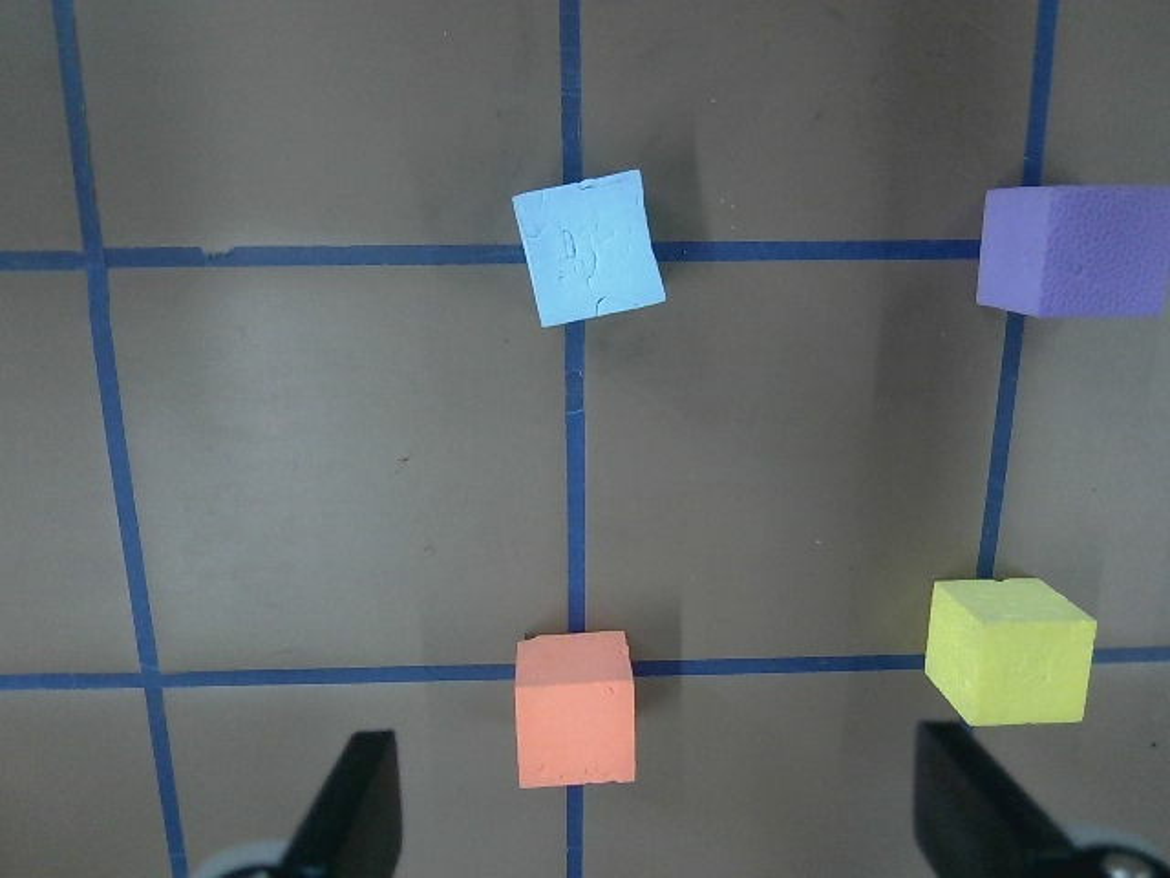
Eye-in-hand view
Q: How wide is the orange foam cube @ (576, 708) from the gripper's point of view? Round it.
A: 6 centimeters or so.
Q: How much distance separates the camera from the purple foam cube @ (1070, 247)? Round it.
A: 39 centimeters.
